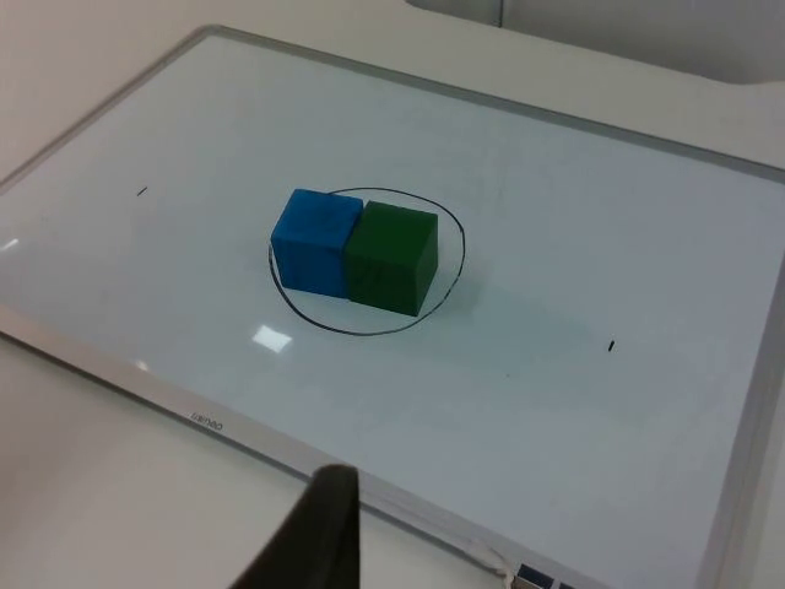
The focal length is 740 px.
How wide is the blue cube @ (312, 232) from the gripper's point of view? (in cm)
4.8 centimetres.
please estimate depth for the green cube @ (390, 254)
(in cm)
46.6 centimetres.
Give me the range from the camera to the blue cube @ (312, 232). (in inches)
18.9 inches.
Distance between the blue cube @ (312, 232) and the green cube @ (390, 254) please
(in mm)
55 millimetres.
